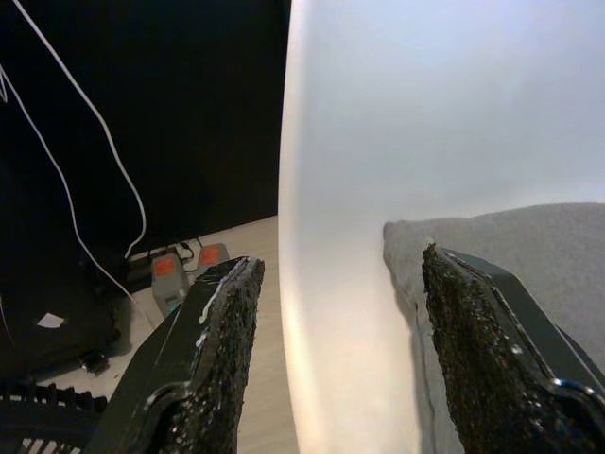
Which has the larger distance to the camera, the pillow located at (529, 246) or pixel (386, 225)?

Pixel (386, 225).

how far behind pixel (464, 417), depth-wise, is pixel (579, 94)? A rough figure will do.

29 cm.

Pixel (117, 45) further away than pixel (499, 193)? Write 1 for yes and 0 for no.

1

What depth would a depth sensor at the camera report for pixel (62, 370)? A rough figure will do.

86 cm.

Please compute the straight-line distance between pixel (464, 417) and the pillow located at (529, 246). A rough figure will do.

29 cm.

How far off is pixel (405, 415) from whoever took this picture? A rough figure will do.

30 cm.

